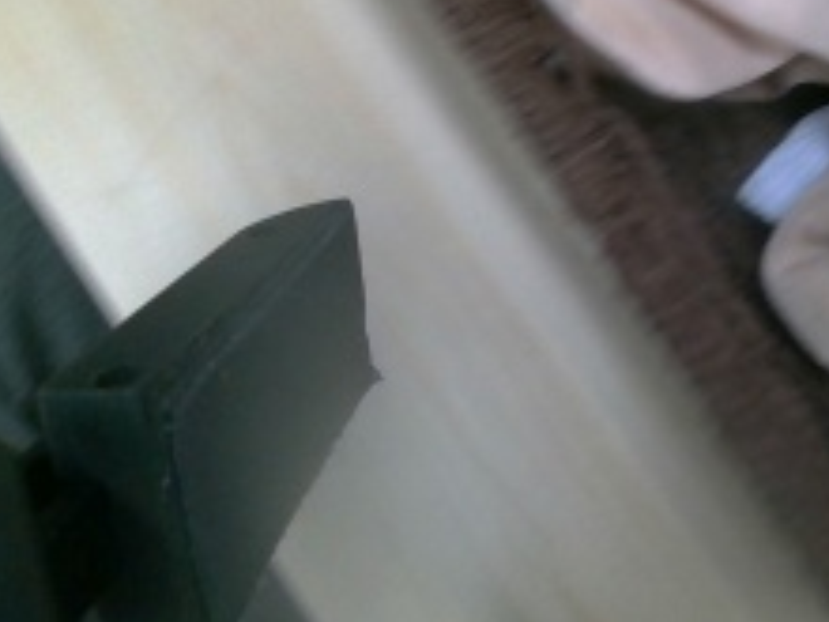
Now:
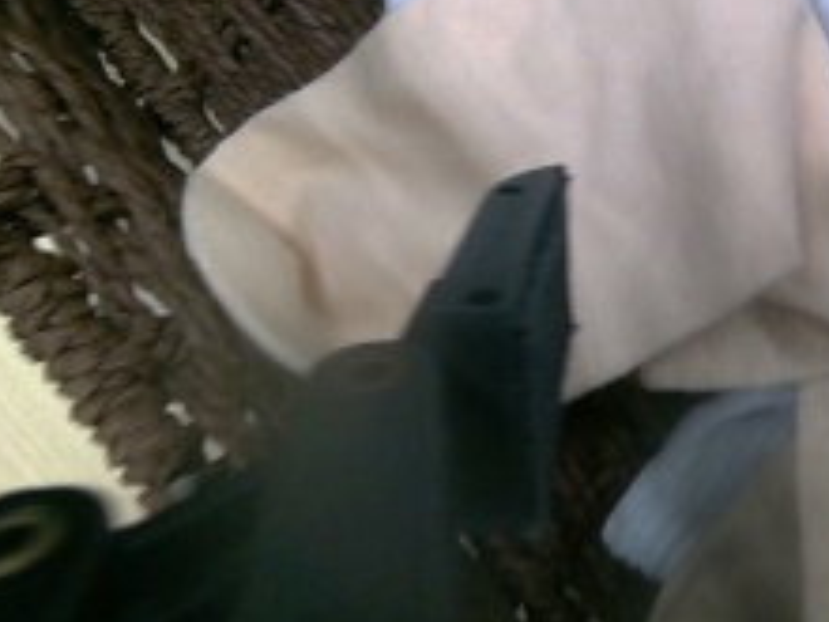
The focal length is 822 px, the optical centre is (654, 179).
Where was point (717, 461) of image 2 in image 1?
[819, 149]
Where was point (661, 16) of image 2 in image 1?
out of view
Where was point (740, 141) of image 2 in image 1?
out of view
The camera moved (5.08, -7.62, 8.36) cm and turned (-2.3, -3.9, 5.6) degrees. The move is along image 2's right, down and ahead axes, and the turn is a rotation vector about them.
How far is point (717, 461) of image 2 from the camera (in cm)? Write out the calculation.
Same point in image 1: (819, 149)
Lens distortion: small
Corrected for the turn = (819, 149) rotated by (2.3, 3.9, -5.6) degrees = (873, 96)
Disparity in y = 96 − 461 = -365 px
Pixels from centre = 96 − 179 = -83 px
Depth = (focal length × move down − pixels from centre × move ahead) / disparity = (822 × (-7.62) − (-83) × 8.36) / (-365) = (-6263.64 − (-693.88)) / (-365) = -5569.76 / (-365) = 15.3 cm
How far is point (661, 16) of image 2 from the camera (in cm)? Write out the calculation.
Same point in image 1: out of view, so can't triangulate
Estimated depth ≈ 13.1 cm
